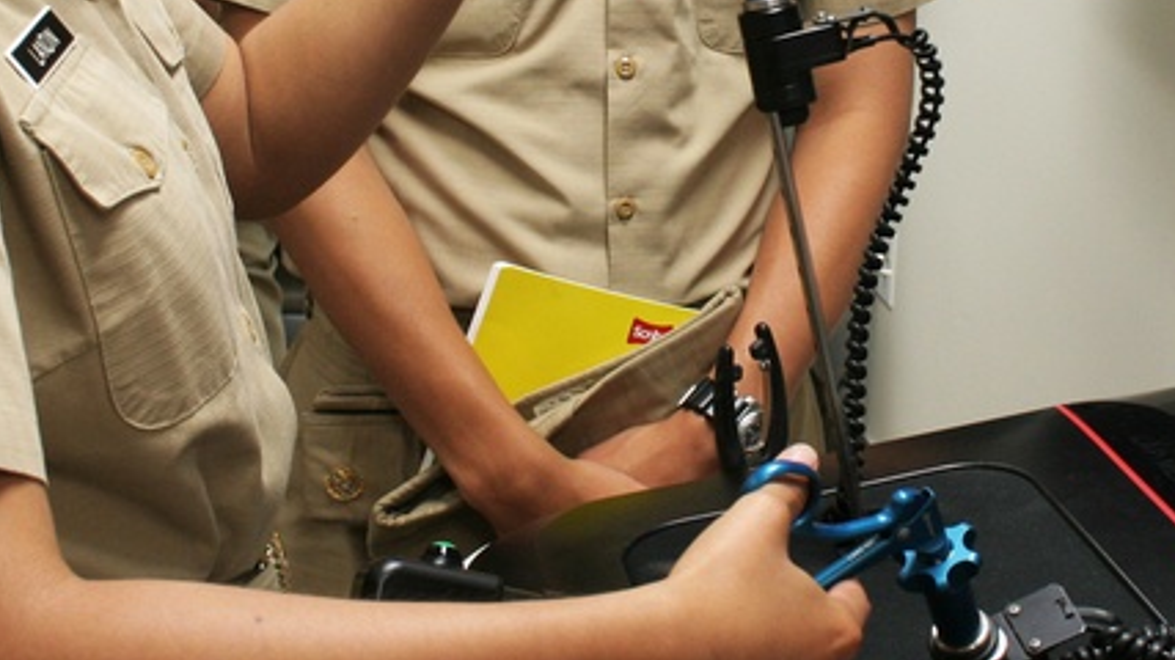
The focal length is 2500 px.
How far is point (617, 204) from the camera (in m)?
1.609
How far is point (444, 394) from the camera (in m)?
1.490
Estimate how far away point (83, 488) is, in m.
1.057
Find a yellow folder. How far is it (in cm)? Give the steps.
Pixel: (559, 328)
Edge pixels: (471, 334), (689, 317)
Apparent size = √((689 - 471)² + (334 - 317)²) = 219 px
Real size ≈ 13.6 cm
Distance = focal length × real size / apparent size = 2500 × 13.6 / 219 = 155.3 cm
